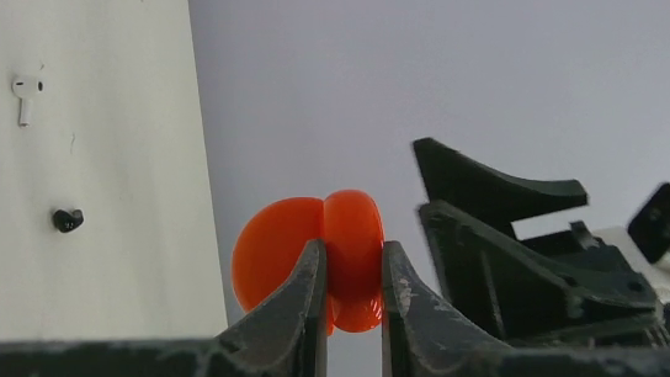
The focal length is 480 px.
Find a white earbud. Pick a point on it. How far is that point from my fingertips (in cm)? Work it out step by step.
Where the fingertips would meet: pixel (355, 248), depth ~ 14.9 cm
White earbud: pixel (26, 88), depth ~ 30.1 cm
Ahead = object depth - fingertip depth = 30.1 - 14.9 = 15.2 cm
Right of the fingertips ~ -21.1 cm
Down from the fingertips ~ -8.1 cm
Distance = sqrt(ahead**2 + right**2 + down**2) = sqrt(15.2**2 + (-21.1)**2 + (-8.1)**2) = 27.2 cm
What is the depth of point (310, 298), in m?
0.098
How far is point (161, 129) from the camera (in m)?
0.549
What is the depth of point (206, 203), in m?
0.704
